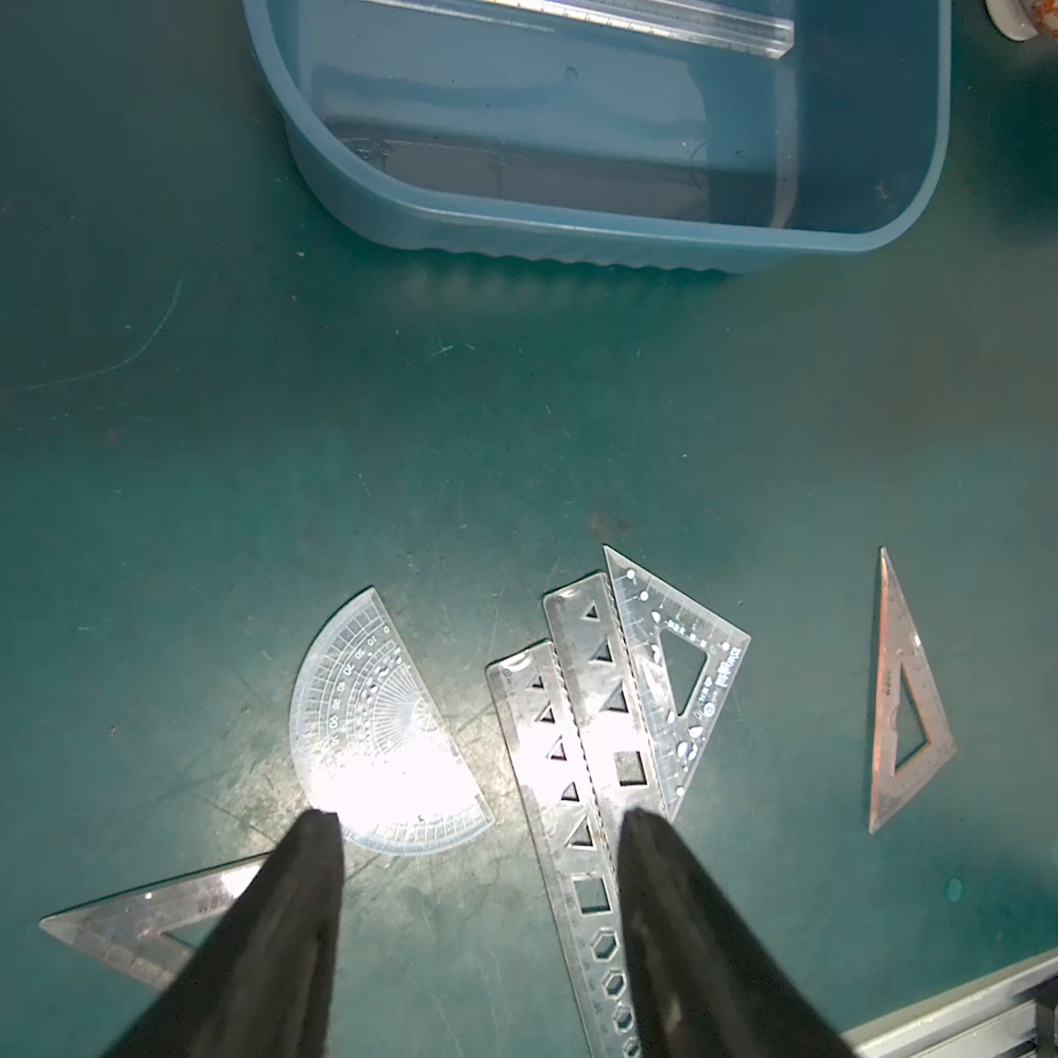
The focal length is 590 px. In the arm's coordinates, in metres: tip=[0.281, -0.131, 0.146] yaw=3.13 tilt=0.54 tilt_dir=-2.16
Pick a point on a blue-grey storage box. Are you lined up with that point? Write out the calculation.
Blue-grey storage box: at (518, 134)
Where the gripper would land: (372, 649)
Offset right in the image ≈ 0.058 m
Offset up in the image ≈ 0.188 m
Image right, in the arm's axes = (cos(yaw), sin(yaw)) = (cos(3.13), sin(3.13)) = (-1.000, 0.012)
Image up, in the arm's axes = (-sin(yaw), cos(yaw)) = (-0.012, -1.000)
Move = offset right × image right + offset up × image up = 0.058 × (-1.000, 0.012) + 0.188 × (-0.012, -1.000) = (-0.060, -0.187) m
New position = tip + move = (0.281, -0.131) + (-0.060, -0.187) = (0.221, -0.318) m
Length of the move = √((-0.060)² + (-0.187)²) = 0.196 m
Lined up (within 0.02 m)? 0.196 ≥ 0.02, so no
